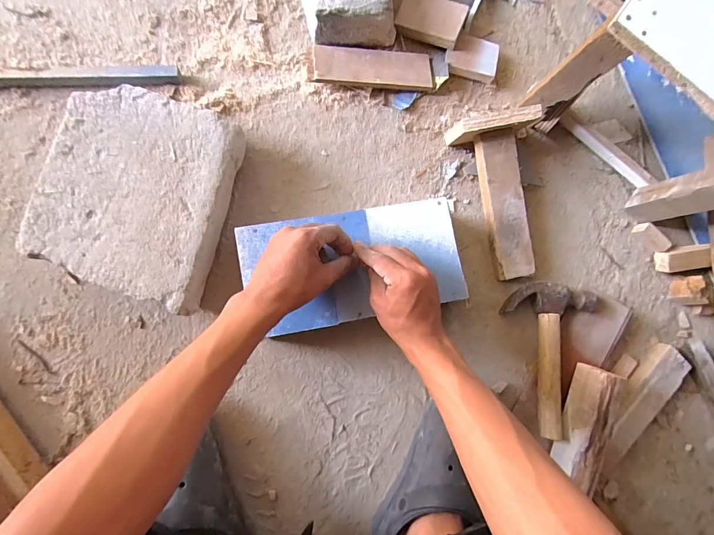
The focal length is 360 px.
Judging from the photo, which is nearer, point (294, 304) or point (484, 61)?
point (294, 304)

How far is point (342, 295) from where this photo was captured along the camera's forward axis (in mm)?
451

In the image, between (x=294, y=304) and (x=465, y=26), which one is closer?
(x=294, y=304)

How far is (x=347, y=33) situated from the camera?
513mm

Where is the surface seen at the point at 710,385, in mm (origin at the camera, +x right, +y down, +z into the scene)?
(540, 180, 557)

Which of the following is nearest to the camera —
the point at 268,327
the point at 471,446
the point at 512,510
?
the point at 512,510

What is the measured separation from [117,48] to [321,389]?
560 millimetres

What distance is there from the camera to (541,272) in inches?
22.20

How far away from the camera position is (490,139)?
50.9cm

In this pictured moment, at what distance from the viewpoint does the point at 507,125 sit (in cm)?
49.1

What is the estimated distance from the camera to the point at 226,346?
312mm

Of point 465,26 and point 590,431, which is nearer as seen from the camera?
point 590,431

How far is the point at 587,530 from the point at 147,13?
749 millimetres

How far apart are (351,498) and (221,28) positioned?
0.70 meters

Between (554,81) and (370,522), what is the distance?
64.1 centimetres

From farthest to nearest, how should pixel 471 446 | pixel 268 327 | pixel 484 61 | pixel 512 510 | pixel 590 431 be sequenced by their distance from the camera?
pixel 484 61 > pixel 590 431 > pixel 268 327 > pixel 471 446 > pixel 512 510

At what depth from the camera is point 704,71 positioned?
17.70 inches

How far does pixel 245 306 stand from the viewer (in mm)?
344

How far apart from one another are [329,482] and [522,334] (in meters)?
0.35

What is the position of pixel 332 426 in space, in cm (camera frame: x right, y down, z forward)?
(-3.6, 22.8, 52.0)

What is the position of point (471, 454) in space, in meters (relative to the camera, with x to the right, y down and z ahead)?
(0.095, 0.156, 0.303)

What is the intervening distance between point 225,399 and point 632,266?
648 mm

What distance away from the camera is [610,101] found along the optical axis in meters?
0.59
